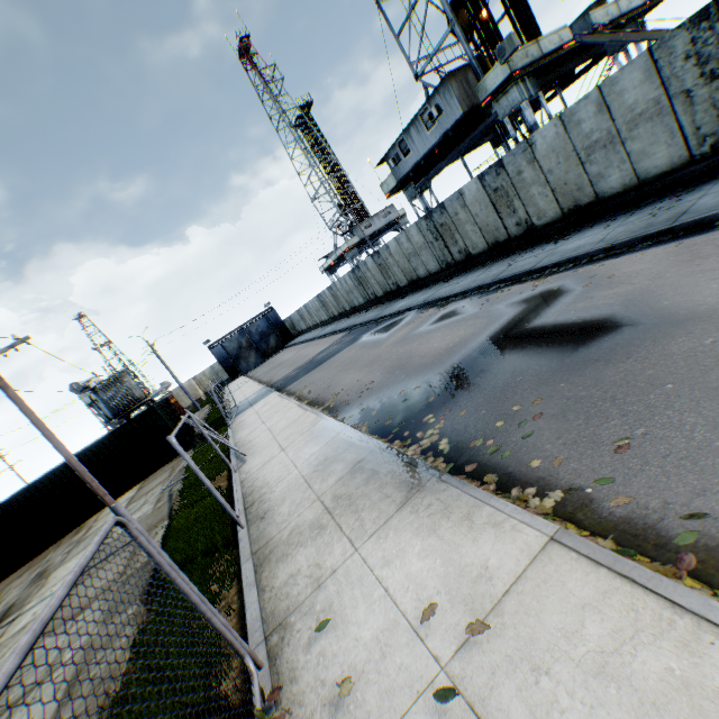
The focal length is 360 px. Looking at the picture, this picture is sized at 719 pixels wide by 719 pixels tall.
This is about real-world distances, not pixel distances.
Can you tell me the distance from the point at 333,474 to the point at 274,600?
237cm

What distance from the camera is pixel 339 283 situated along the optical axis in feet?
103

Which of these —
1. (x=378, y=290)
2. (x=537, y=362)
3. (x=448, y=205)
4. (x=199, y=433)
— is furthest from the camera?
(x=378, y=290)

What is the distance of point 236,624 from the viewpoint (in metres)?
4.87

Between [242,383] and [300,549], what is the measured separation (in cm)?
3530

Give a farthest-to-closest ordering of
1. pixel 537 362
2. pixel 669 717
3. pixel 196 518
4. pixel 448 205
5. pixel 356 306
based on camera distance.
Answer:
1. pixel 356 306
2. pixel 448 205
3. pixel 196 518
4. pixel 537 362
5. pixel 669 717

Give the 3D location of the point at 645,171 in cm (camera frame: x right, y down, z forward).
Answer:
(790, -520, 994)

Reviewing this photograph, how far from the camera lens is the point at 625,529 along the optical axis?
2.99m

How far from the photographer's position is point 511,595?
9.32 feet

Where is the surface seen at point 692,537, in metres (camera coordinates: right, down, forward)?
(2.47, 1.32, 2.66)

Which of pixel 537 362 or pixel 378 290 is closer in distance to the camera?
pixel 537 362

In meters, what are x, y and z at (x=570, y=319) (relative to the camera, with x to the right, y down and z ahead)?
(4.10, -0.78, 7.00)

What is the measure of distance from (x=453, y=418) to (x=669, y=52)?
10.0 meters

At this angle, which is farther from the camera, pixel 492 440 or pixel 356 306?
pixel 356 306

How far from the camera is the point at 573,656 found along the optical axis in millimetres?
2289

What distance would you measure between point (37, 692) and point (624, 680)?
8498 mm

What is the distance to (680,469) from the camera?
3166 mm

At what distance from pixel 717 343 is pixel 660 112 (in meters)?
8.36

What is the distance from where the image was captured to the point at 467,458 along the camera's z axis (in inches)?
198

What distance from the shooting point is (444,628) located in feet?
9.59

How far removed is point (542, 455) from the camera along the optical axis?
4.27 metres

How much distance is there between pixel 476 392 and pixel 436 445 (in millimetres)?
1428
